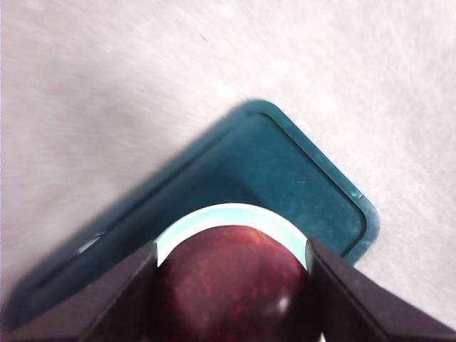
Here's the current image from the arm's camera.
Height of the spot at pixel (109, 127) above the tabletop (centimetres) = 0.0
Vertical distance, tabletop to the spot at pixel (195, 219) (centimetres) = 2.8
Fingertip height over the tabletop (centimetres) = 13.9
